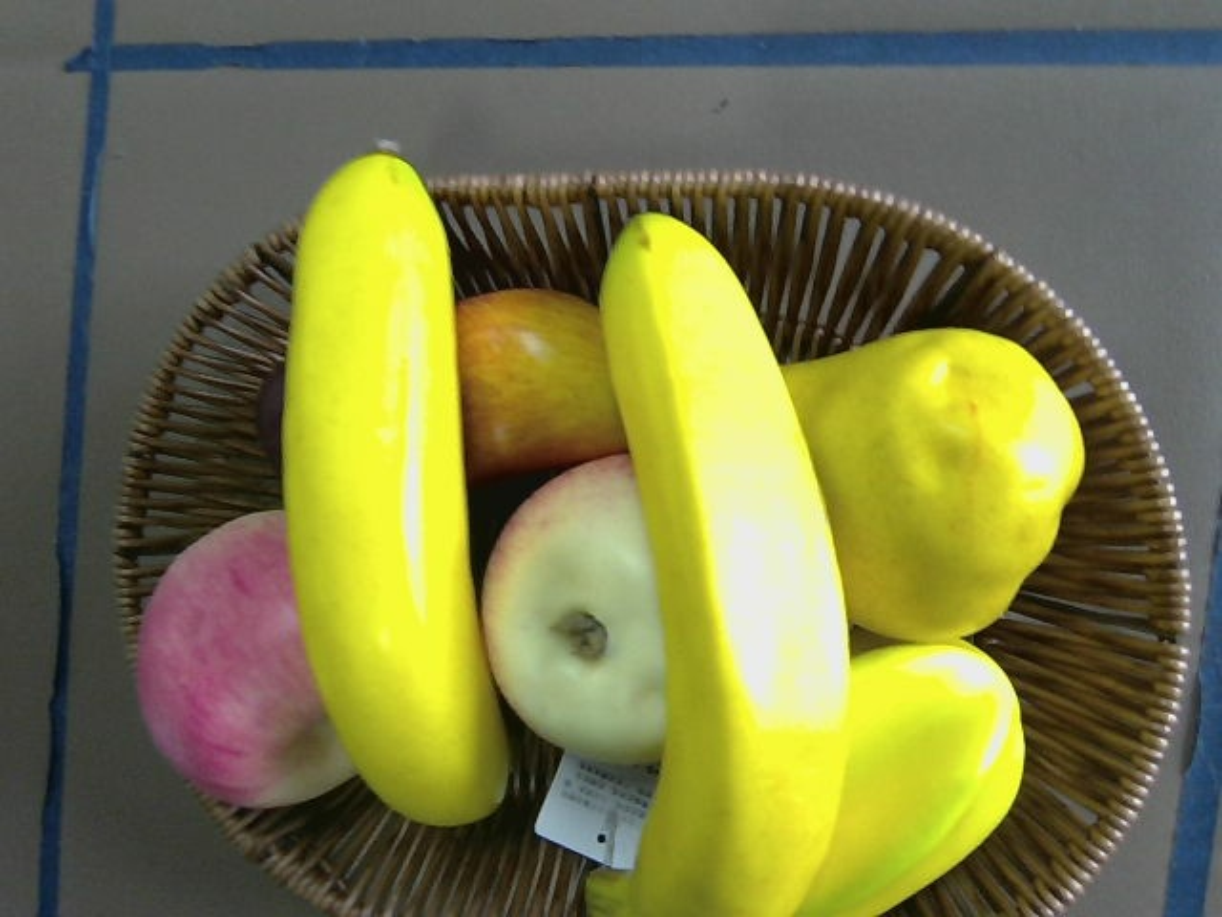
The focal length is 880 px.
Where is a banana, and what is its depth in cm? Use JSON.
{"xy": [375, 488], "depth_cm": 20.2}
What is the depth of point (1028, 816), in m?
0.23
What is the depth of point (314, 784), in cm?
25.2
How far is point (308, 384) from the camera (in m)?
0.21
